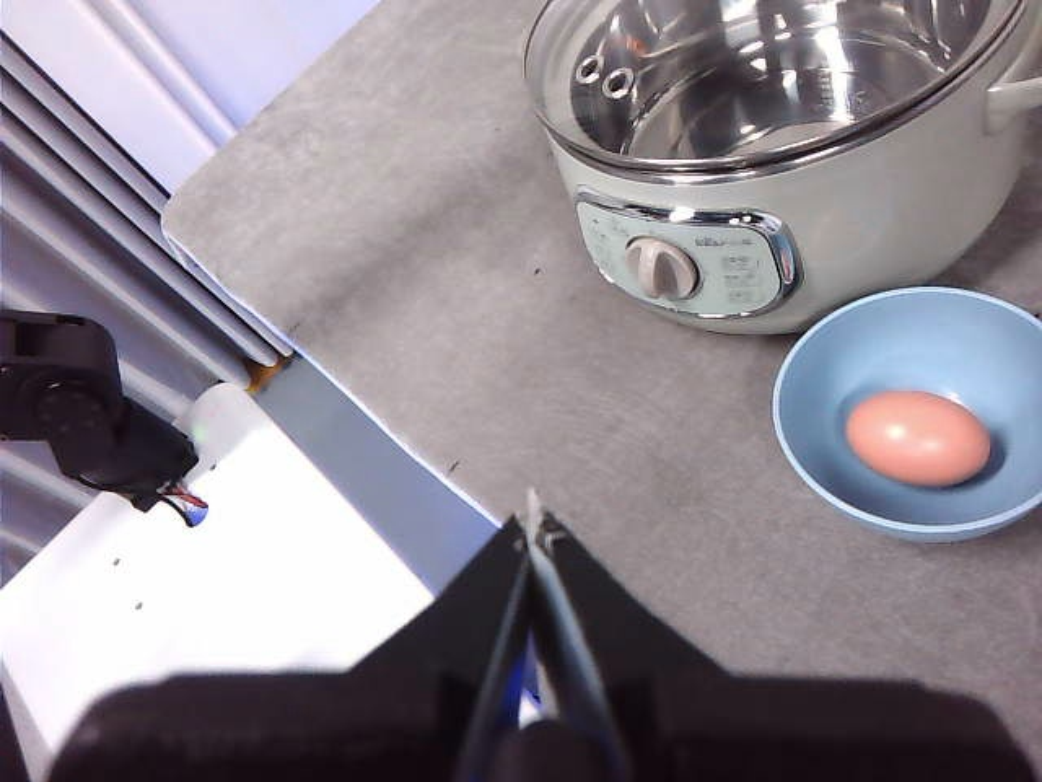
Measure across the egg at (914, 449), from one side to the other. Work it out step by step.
True size ≈ 4.2 cm
Edge pixels: (906, 483), (929, 393)
Size in the image = √((929 − 906)² + (483 − 393)²) = 93 px
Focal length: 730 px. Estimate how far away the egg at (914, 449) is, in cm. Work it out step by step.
Distance = focal length × true size ÷ size in the image = 730 × 4.2 ÷ 93 = 33.0 cm
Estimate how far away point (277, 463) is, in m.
0.518
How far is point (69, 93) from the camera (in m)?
1.209
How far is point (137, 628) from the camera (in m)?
0.484
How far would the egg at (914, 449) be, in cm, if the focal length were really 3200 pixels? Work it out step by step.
Distance = focal length × true size ÷ size in the image = 3200 × 4.2 ÷ 93 = 144.5 cm
